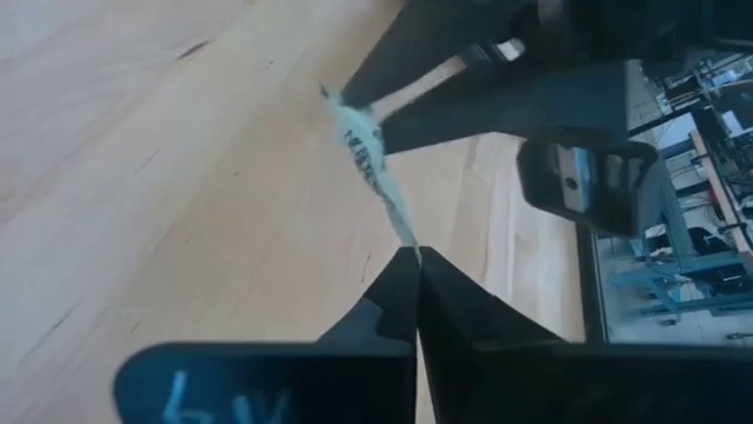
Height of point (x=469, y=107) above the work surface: 15 centimeters.
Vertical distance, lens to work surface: 20 centimeters.
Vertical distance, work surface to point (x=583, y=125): 16 centimeters.
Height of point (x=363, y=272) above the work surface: 0 centimeters.
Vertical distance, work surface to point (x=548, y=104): 16 centimeters.
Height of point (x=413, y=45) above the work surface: 15 centimeters.
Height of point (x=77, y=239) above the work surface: 0 centimeters.
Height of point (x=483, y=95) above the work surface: 15 centimeters.
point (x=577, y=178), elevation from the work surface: 14 centimeters.
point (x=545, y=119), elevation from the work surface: 16 centimeters.
